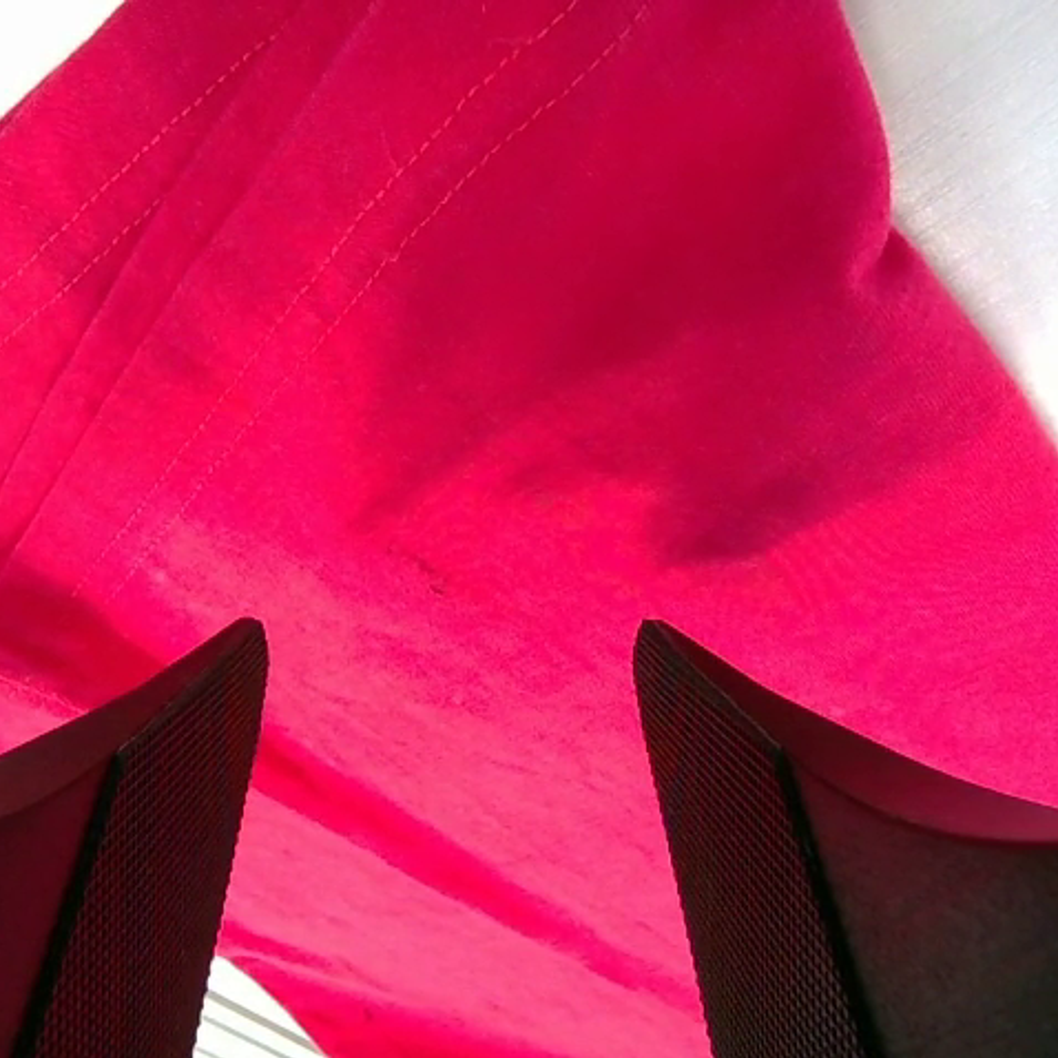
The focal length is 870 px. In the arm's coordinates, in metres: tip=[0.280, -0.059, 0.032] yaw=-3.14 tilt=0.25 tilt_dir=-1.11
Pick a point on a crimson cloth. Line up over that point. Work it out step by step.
Crimson cloth: at (452, 341)
Where the gripper would land: (458, 575)
Gap right in the picture ≈ -0.001 m
Gap up in the picture ≈ 0.048 m
Picture right, in the arm's axes = (cos(yaw), sin(yaw)) = (cos(-3.14), sin(-3.14)) = (-1.000, -0.002)
Picture up, in the arm's axes = (-sin(yaw), cos(yaw)) = (0.002, -1.000)
Move = gap right × picture right + gap up × picture up = -0.001 × (-1.000, -0.002) + 0.048 × (0.002, -1.000) = (0.001, -0.048) m
New position = tip + move = (0.280, -0.059) + (0.001, -0.048) = (0.281, -0.107) m
Distance to move = √(0.001² + (-0.048)²) = 0.048 m
Already lined up (within 0.02 m)? 0.048 ≥ 0.02, so no
